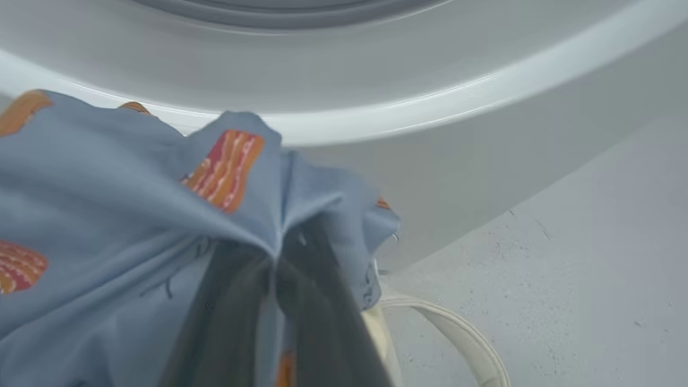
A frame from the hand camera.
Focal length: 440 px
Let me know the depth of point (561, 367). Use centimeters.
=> That's 63.9 centimeters.
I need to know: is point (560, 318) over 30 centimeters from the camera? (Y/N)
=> Y
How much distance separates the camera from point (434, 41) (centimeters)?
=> I'd say 24.4 centimeters.
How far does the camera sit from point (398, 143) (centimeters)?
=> Point (398, 143) sits about 29.6 centimeters away.
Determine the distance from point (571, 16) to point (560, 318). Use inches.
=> Roughly 21.5 inches in a straight line.
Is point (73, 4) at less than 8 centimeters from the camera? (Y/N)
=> N
